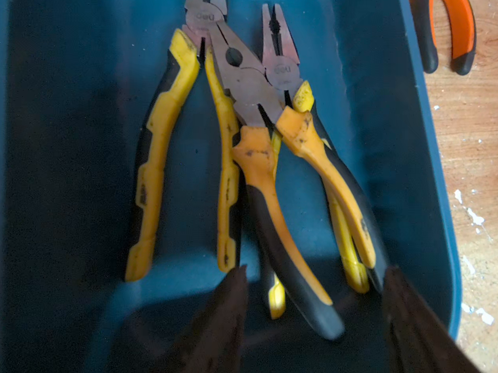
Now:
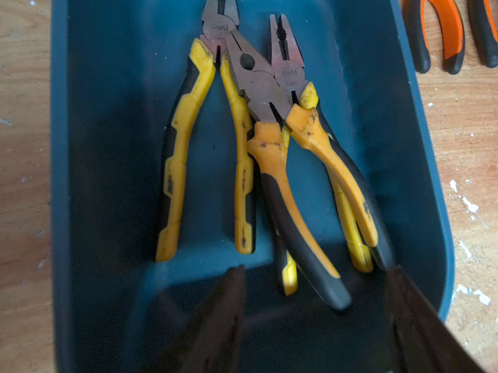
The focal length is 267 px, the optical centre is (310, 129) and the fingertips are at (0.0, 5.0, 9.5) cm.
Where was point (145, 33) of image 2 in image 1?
[121, 21]
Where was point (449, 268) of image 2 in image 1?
[455, 284]
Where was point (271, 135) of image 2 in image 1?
[259, 142]
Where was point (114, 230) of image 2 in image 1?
[78, 245]
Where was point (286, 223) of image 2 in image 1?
[272, 241]
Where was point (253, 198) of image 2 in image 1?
[238, 211]
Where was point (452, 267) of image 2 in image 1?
[458, 283]
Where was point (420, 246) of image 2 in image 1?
[422, 261]
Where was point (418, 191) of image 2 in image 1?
[420, 202]
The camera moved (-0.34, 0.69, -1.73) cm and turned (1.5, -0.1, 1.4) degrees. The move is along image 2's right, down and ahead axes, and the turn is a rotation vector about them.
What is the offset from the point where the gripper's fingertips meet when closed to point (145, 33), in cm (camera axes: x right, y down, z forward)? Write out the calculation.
Same point in image 1: (121, 21)
Lens distortion: small
With the camera's turn undone = (121, 21) rotated by (-1.5, 0.1, -1.4) degrees = (121, 34)
Disparity in x = 121 - 145 = -24 px
Pixels from centre = 121 - 310 = -189 px
Depth = (focal length × move right - pixels from centre × move ahead) / disparity = (267 × (-0.34) - (-189) × (-1.73)) / (-24) = (-90.78 - 326.97) / (-24) = -417.75 / (-24) = 17.4 cm
Right of the camera ≈ -10.8 cm
Down from the camera ≈ -5.8 cm
Offset = (right, down, depth) - fingertips = (-10.8, -5.8, 17.4) - (0.0, 5.0, 9.5) = (-10.8, -10.8, 7.9) cm
Is that point where the fingertips would close? no
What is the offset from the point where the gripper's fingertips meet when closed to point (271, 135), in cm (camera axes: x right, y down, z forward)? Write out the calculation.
Same point in image 1: (259, 142)
Lens distortion: small
With the camera's turn undone = (259, 142) rotated by (-1.5, 0.1, -1.4) degrees = (260, 150)
Disparity in y = 150 - 135 = 15 px
Pixels from centre = 150 - 129 = 21 px
Depth = (focal length × move down - pixels from centre × move ahead) / disparity = (267 × 0.69 - 21 × (-1.73)) / 15 = (184.23 - (-36.33)) / 15 = 220.56 / 15 = 14.7 cm
Right of the camera = (x - centre x) × depth / focal length = (271 - 310) × 14.7 / 267 = -2.1 cm
Down from the camera = (y - centre y) × depth / focal length = (135 - 129) × 14.7 / 267 = 0.3 cm
Offset = (right, down, depth) - fingertips = (-2.1, 0.3, 14.7) - (0.0, 5.0, 9.5) = (-2.1, -4.7, 5.2) cm
Is that point where the fingertips would close? no
